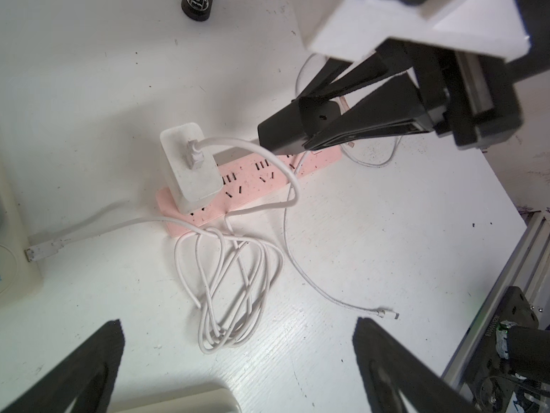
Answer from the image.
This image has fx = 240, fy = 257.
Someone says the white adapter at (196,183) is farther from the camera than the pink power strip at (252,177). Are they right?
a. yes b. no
b. no
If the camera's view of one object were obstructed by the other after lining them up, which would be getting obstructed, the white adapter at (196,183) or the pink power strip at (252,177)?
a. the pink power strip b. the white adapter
a. the pink power strip
